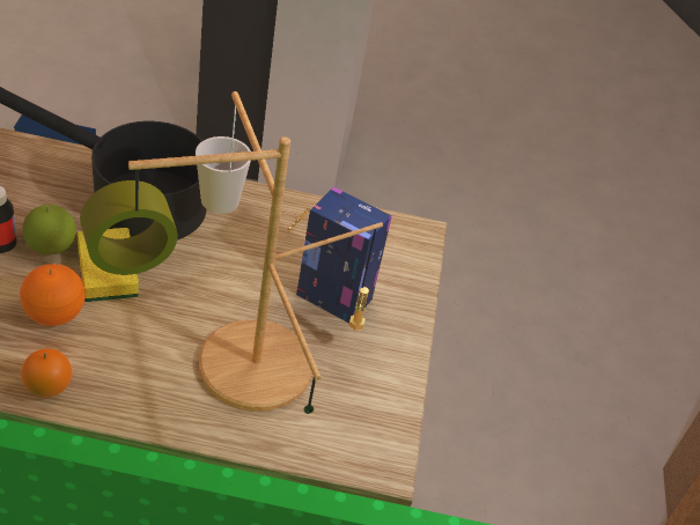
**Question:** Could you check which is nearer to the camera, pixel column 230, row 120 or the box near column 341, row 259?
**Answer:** box near column 341, row 259

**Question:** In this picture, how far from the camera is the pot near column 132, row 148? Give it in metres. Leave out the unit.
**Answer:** 1.56

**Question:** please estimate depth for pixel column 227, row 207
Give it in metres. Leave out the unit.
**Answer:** 1.40

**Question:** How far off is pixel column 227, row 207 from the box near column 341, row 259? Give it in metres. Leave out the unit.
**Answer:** 0.17

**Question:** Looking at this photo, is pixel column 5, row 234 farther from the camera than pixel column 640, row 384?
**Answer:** Nope.

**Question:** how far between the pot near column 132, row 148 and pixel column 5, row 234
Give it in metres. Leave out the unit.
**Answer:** 0.25

